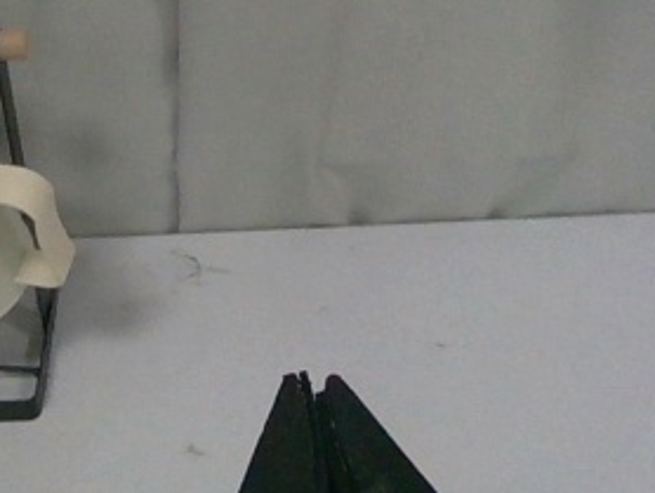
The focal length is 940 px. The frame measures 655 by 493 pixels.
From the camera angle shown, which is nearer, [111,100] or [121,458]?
[121,458]

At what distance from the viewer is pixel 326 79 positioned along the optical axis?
51.5 cm

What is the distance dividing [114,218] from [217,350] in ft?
0.39

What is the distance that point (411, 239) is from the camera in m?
0.60

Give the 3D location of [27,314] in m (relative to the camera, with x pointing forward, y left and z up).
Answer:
(0.505, 0.166, -0.038)

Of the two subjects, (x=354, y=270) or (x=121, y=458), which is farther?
(x=354, y=270)

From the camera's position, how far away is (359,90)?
52.5 cm

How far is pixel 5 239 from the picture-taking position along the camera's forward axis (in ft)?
1.28

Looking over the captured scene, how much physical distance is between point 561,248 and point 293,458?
0.53 metres

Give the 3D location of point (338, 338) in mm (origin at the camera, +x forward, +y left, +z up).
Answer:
(519, -4, -49)

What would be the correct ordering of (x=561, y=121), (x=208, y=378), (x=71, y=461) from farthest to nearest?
(x=561, y=121), (x=208, y=378), (x=71, y=461)

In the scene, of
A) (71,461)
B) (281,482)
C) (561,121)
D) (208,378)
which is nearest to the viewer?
(281,482)

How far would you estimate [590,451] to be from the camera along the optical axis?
18.39 inches

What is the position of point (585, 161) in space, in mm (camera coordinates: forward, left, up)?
(589, -154, 52)

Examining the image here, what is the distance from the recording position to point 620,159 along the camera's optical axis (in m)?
0.59

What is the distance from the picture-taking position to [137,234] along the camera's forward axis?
58.1 cm

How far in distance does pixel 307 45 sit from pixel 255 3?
0.04 meters

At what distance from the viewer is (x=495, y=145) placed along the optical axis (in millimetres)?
570

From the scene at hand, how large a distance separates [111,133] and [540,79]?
243 mm

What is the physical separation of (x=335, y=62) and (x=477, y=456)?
0.21m

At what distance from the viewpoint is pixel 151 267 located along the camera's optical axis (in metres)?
0.56

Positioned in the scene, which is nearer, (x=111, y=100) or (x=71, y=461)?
(x=71, y=461)

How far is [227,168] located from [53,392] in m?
0.17
